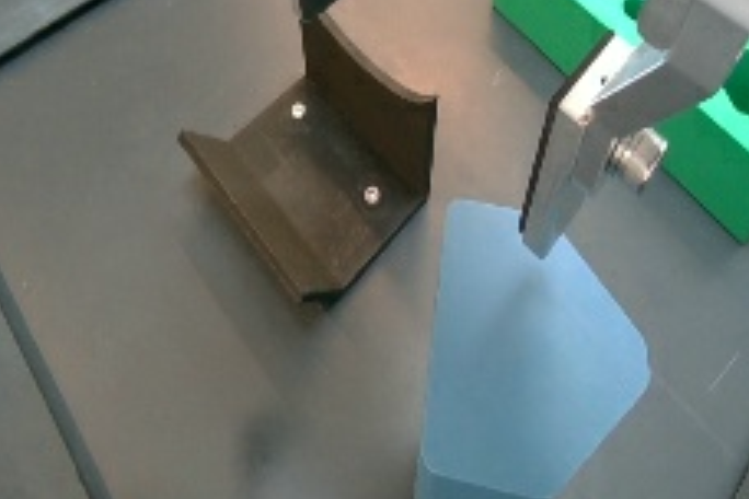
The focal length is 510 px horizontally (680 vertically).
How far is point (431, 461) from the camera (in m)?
0.127
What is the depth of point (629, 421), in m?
0.280
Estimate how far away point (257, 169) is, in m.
0.344
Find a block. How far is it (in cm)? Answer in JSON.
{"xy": [533, 362], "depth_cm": 13.7}
